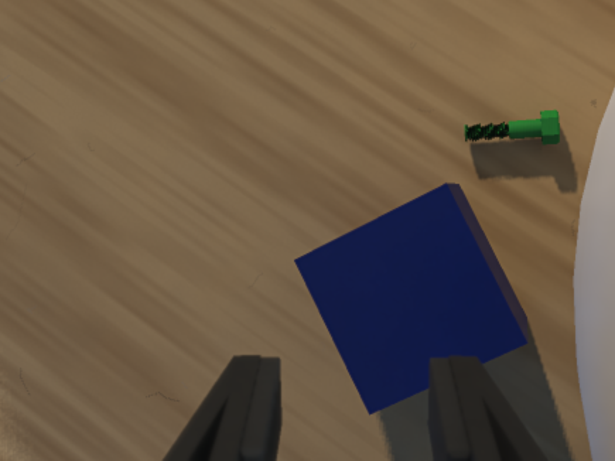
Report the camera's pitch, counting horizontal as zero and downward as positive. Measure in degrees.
Roughly 76 deg.
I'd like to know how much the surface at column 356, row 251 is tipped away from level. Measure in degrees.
Roughly 0 deg.
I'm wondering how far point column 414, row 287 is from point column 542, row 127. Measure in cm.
Roughly 4.7 cm.
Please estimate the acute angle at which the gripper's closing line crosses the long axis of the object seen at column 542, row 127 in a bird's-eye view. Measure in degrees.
Roughly 3 deg.
